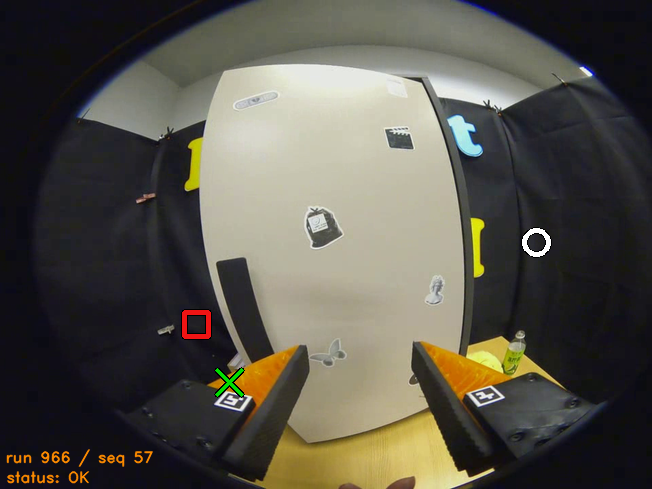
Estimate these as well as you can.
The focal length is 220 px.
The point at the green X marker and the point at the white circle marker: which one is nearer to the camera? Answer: the point at the green X marker
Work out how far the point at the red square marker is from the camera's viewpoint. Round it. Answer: 75 cm
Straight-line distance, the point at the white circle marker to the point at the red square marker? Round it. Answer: 155 cm
